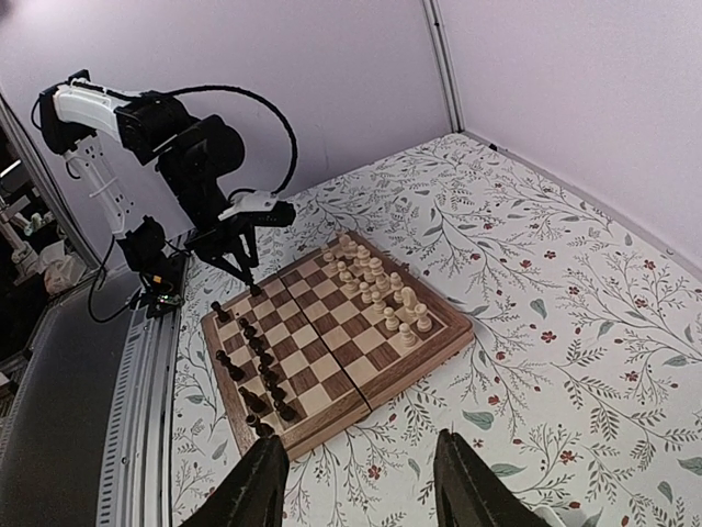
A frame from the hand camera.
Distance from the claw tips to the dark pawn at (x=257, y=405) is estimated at 32cm.
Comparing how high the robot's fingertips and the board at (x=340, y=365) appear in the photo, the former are lower.
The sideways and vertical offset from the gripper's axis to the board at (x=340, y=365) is 1cm to the left and 19cm down.
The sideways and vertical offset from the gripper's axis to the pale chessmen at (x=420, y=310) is 7cm to the right and 13cm down.
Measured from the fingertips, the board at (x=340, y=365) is 32cm away.
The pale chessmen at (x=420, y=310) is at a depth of 39cm.
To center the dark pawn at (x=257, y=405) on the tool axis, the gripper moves 10cm to the left and 22cm down.
